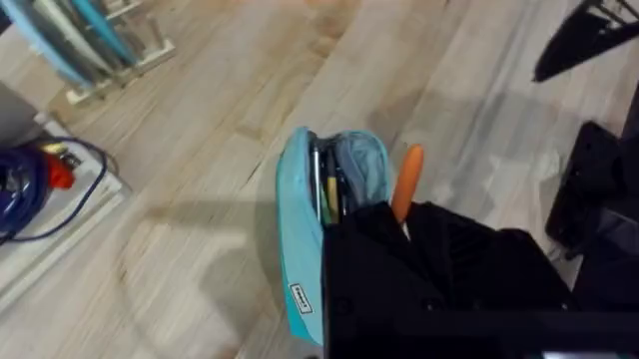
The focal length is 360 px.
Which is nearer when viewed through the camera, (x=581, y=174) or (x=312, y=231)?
(x=312, y=231)

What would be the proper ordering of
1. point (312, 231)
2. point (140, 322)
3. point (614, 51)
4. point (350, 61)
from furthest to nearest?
point (614, 51) > point (350, 61) > point (140, 322) > point (312, 231)

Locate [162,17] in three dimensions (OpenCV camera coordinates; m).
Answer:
(-0.190, -0.205, 0.448)

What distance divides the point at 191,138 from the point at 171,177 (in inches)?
2.01

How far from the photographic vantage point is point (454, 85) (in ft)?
1.716

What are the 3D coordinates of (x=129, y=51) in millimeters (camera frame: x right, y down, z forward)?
(-193, -136, 375)

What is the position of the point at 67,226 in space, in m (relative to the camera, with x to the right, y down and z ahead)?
(-0.247, 0.043, 0.359)

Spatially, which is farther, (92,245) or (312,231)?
(92,245)

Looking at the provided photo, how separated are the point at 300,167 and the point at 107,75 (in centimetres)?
24.0

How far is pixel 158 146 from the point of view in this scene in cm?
41.7

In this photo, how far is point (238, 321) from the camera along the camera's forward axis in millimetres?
397

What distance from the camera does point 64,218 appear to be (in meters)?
0.344

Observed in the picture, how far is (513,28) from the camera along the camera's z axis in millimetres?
569

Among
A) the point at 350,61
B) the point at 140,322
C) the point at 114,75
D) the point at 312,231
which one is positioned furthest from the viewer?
the point at 350,61

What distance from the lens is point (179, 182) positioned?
0.413 meters

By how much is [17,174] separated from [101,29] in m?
0.152

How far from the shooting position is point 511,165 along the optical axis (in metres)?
0.516

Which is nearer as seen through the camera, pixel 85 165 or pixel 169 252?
pixel 85 165

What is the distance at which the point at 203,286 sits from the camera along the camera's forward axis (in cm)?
39.7

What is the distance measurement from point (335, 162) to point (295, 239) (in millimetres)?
107

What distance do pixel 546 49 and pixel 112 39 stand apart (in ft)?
1.182

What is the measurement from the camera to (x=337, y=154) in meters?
0.423

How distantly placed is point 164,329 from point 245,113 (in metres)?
0.258
